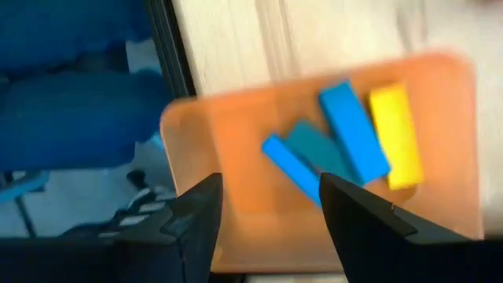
The orange tray at (275,240) is the target; the vertical direction the narrow blue block at (348,120) needs to travel in the image is down.
To line up with the orange tray at (275,240), the gripper should sidestep right.
In the image, the sideways direction away from the narrow blue block at (348,120) for the gripper is left.
